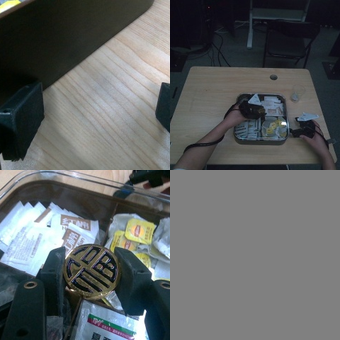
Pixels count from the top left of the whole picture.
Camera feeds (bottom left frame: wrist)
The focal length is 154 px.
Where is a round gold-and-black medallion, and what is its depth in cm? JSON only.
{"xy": [91, 271], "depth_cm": 9.0}
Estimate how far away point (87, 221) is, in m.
0.216
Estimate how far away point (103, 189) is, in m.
0.293
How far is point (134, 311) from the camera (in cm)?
8.0
